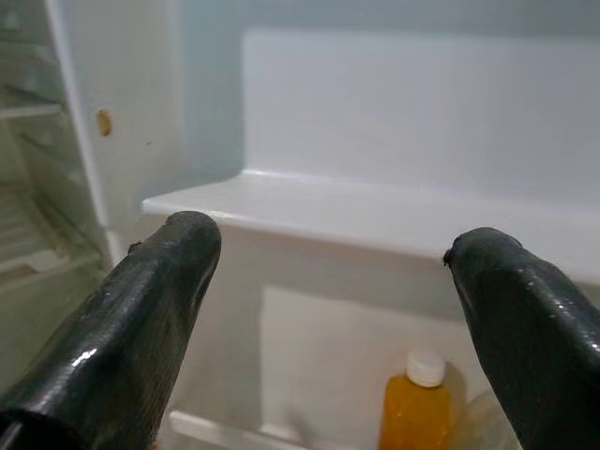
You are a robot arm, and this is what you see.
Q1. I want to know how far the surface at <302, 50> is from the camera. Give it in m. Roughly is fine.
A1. 0.24

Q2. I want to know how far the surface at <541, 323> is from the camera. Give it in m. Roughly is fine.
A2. 0.07

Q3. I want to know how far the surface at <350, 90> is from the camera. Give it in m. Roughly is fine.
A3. 0.24

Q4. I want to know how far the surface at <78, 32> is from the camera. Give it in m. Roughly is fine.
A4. 0.20

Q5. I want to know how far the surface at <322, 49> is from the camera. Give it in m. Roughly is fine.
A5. 0.23

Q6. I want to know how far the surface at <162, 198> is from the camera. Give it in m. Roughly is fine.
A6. 0.25

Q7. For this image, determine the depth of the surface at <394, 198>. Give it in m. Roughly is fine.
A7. 0.24

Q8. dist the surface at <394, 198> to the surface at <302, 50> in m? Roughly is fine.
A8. 0.11

